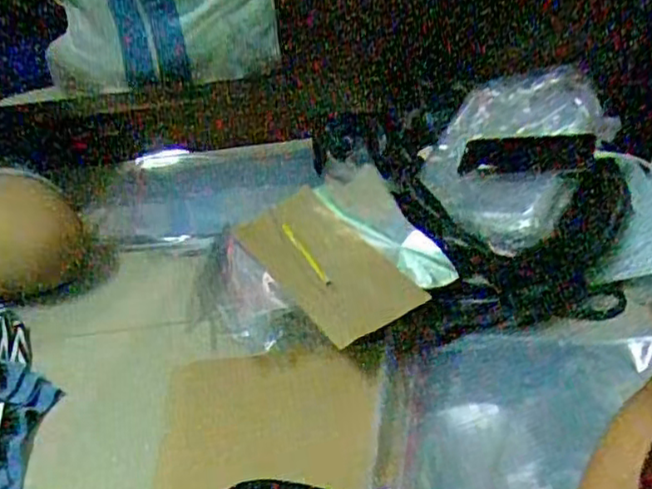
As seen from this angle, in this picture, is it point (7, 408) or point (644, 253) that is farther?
point (644, 253)

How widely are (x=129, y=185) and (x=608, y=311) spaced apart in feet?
2.437

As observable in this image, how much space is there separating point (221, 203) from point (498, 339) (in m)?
0.504

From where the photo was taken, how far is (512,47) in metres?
0.851

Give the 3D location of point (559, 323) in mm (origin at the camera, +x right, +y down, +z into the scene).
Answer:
(281, 96, 794)

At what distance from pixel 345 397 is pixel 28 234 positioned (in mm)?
539

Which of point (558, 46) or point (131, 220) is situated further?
point (131, 220)

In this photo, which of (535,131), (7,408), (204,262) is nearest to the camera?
(7,408)

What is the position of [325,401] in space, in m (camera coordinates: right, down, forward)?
(-0.001, 0.214, 0.898)

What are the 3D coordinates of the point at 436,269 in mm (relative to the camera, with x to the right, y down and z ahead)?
(130, 30, 778)

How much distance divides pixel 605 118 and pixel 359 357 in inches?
17.52

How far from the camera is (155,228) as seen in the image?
1.028m

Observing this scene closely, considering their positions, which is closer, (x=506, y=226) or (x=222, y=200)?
(x=506, y=226)

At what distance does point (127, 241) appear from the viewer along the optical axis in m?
1.037

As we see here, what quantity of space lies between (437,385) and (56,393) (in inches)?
17.61

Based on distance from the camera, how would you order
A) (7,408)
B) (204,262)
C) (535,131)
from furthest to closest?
(204,262)
(535,131)
(7,408)

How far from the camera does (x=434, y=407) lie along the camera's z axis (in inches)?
29.65

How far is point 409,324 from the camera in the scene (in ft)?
2.466

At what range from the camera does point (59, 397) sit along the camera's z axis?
77.6 centimetres

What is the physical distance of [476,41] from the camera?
81.2 centimetres

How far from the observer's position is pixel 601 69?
86.5 cm

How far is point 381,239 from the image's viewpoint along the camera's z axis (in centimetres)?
80.4

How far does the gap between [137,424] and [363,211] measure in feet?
1.313
